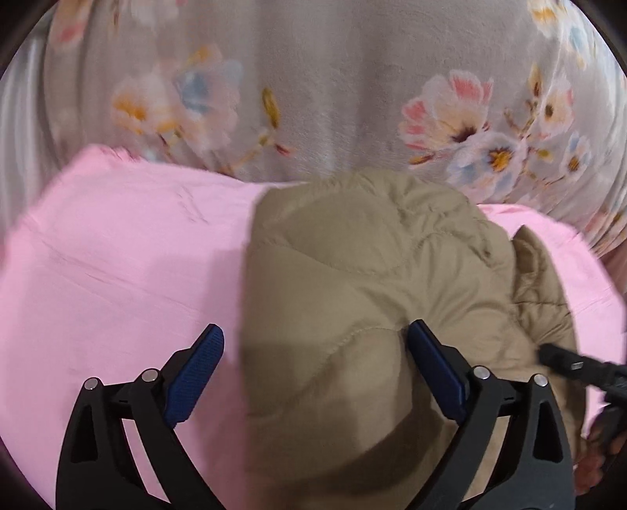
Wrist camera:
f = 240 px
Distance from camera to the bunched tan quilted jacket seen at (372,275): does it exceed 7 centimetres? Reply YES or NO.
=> YES
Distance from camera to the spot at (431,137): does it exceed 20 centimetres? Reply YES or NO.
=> YES
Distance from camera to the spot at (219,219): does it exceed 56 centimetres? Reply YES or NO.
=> NO
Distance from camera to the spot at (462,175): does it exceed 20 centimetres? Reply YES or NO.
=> YES
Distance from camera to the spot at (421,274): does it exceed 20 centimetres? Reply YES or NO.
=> NO
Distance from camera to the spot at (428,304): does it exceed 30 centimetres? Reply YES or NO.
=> NO
